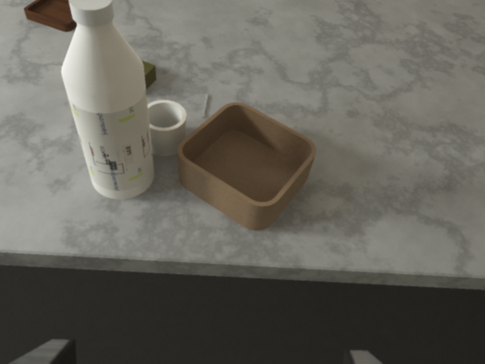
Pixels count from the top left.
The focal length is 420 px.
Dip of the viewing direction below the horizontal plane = 51 deg
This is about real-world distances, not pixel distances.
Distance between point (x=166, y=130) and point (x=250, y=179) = 107 millimeters
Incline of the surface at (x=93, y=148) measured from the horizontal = 90 deg
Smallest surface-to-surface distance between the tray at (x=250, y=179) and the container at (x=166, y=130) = 17 millimeters
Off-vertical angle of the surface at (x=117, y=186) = 0 deg
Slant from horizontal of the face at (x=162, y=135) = 89 deg
